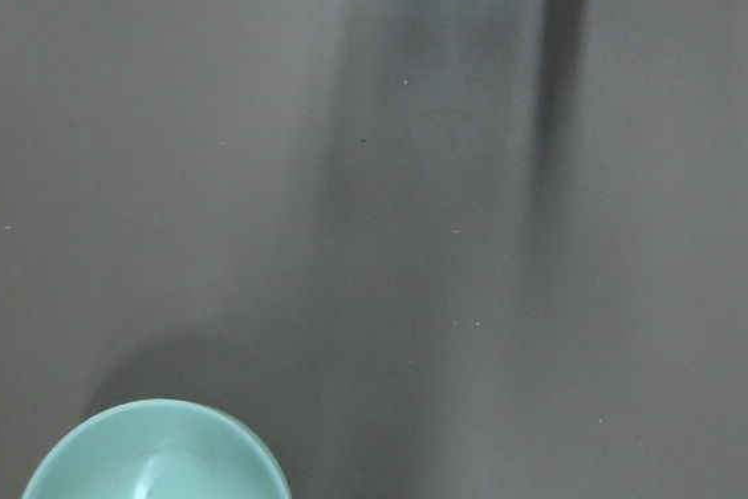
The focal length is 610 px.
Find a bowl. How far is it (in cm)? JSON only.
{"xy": [146, 449], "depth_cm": 32.6}
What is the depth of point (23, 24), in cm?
39.4
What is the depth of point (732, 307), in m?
0.339
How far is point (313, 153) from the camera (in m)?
0.368
